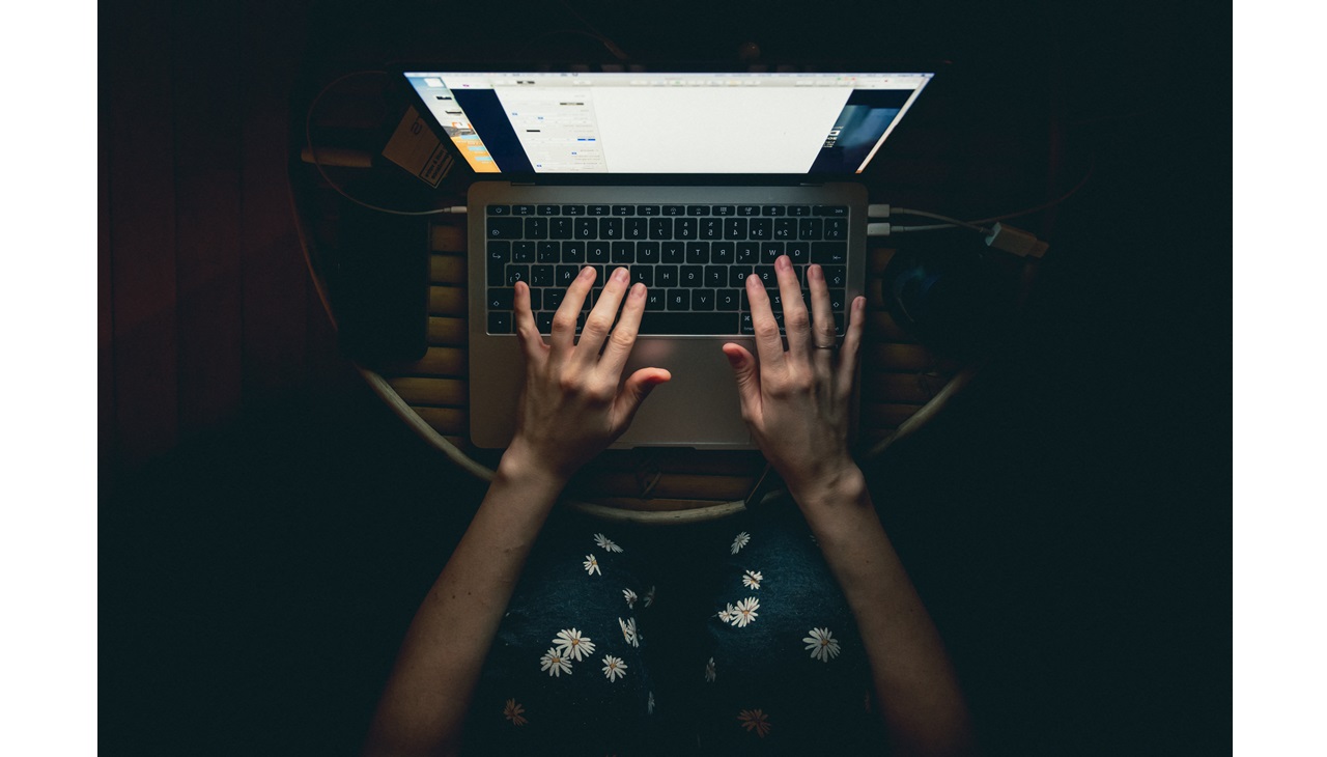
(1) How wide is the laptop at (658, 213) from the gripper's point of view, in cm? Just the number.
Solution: 27.4
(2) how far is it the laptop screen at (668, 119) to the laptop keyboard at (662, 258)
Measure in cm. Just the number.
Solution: 9.7
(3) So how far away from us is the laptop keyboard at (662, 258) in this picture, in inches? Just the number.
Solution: 19.9
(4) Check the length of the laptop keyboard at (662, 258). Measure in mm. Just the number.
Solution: 257
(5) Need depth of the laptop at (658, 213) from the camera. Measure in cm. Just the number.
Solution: 49.9
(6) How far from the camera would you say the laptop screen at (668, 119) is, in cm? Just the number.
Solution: 44.7
